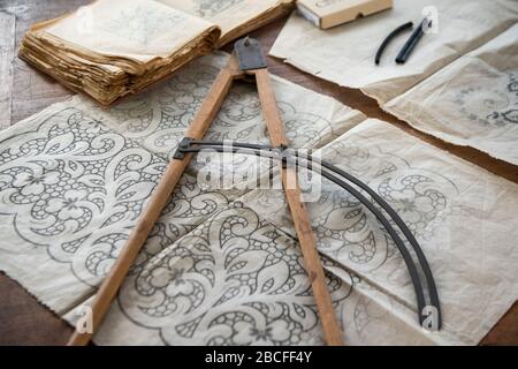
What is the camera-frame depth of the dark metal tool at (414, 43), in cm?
97.3
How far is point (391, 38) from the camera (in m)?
0.993
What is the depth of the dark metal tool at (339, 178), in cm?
70.8
